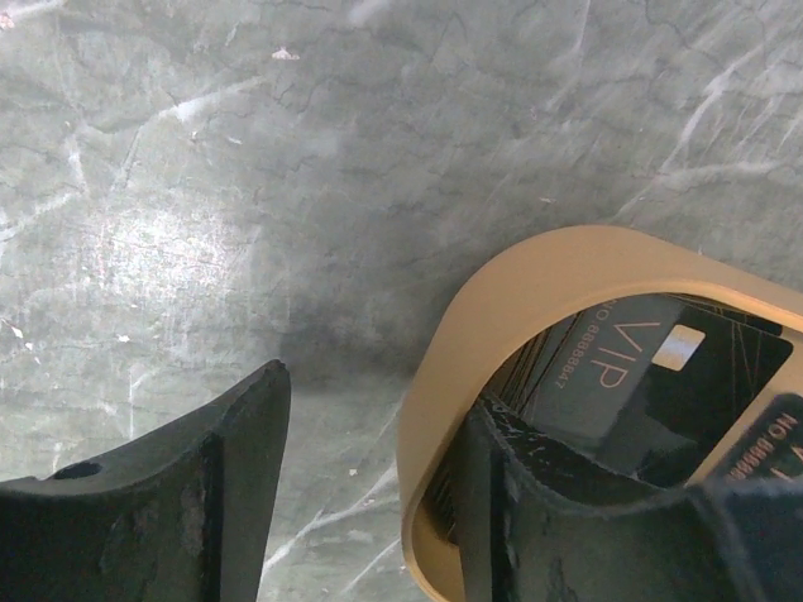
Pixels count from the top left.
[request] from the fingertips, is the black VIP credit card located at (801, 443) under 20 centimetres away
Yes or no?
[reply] Yes
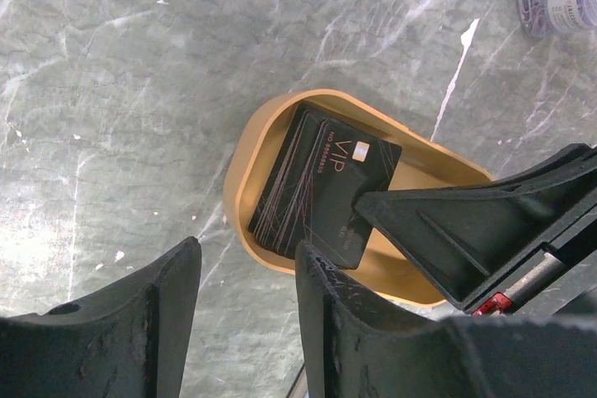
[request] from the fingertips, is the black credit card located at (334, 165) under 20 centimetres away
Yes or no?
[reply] Yes
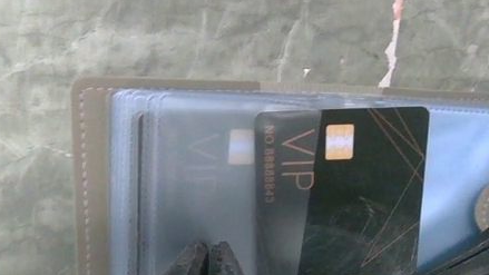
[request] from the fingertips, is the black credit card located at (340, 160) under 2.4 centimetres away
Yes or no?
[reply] No
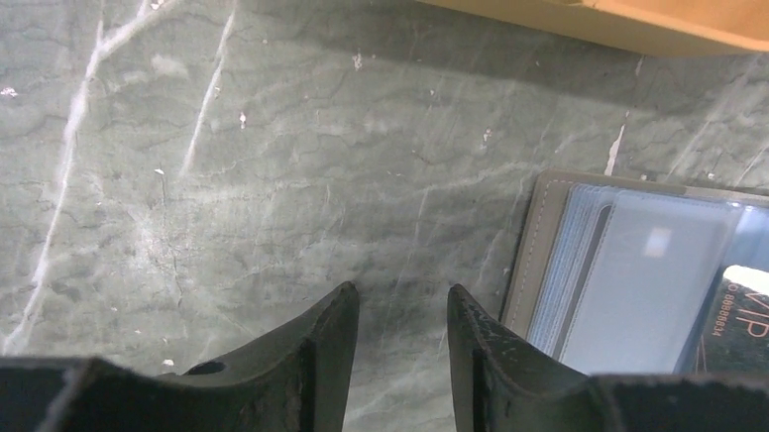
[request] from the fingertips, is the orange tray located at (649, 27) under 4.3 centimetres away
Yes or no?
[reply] No
